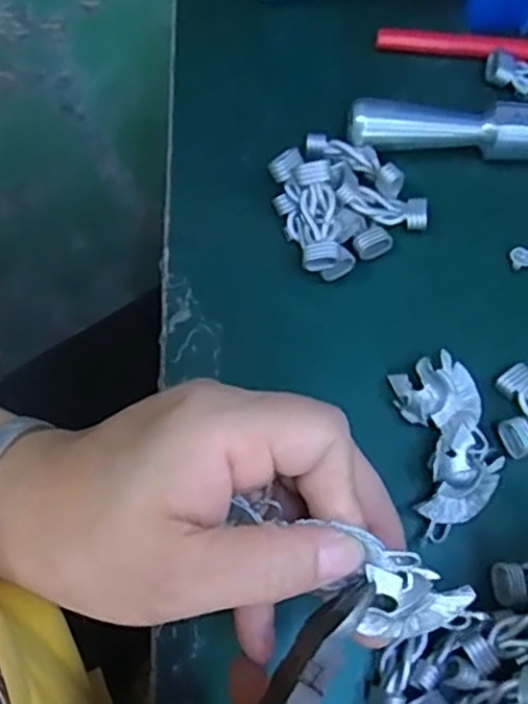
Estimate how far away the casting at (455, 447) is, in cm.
28.5
